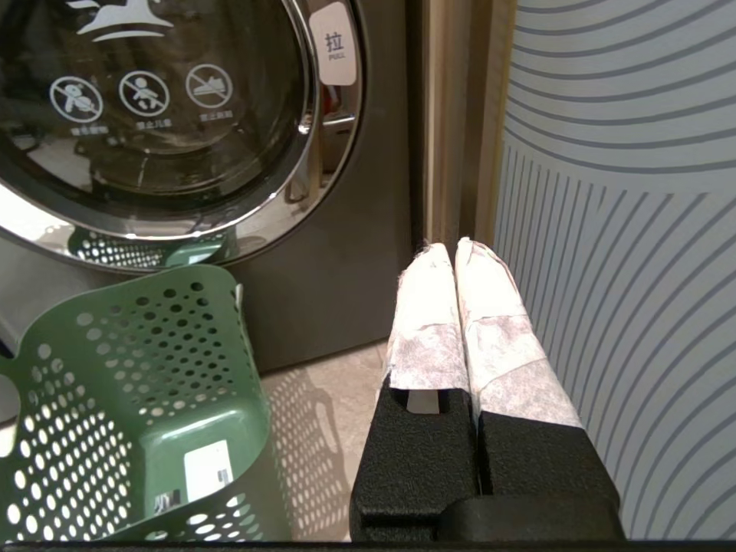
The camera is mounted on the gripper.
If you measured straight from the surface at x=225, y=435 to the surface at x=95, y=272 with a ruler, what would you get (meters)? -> Close to 0.347 m.
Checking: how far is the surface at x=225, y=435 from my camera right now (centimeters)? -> 89.0 cm or so.
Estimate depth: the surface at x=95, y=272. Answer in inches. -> It's 29.5 in away.
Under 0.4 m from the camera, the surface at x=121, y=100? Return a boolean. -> False
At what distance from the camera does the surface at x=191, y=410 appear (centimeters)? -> Roughly 90.4 cm from the viewpoint.
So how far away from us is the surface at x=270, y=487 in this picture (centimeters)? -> Around 56.7 cm.
